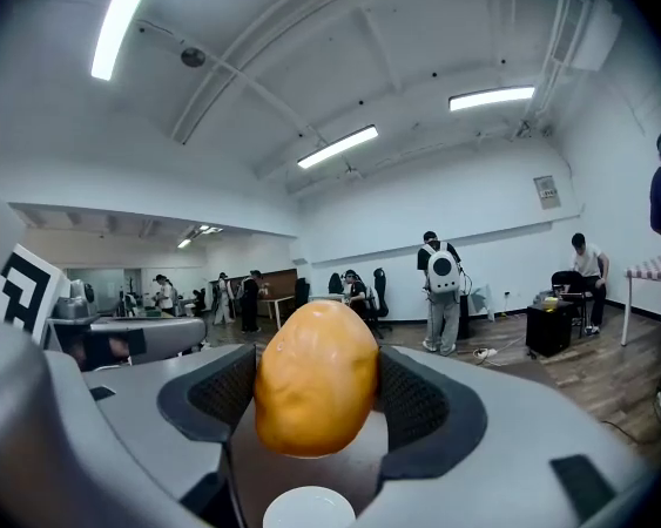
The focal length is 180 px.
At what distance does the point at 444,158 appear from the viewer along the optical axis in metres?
2.843

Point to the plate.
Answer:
(308,522)

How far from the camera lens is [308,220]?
4459 mm

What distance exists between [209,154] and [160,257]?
5202 millimetres

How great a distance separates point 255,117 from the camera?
2096 mm

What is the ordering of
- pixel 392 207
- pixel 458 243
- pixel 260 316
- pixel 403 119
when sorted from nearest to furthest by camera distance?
pixel 403 119, pixel 458 243, pixel 392 207, pixel 260 316

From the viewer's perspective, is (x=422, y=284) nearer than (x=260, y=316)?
Yes

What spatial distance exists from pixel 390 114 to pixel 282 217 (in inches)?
116.89

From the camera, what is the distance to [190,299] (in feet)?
18.728

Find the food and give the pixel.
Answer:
[316, 376]

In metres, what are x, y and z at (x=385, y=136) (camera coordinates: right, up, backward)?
(1.041, 2.304, -2.785)

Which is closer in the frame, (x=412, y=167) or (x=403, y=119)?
(x=403, y=119)

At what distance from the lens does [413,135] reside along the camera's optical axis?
272.5 cm

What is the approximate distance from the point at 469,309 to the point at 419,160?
9.761ft

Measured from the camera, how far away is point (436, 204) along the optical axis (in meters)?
3.029

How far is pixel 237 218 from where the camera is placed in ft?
9.542

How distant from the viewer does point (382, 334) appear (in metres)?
2.924

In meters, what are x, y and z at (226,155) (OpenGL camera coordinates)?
(-1.939, 2.063, -2.709)

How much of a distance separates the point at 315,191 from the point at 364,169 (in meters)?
1.392
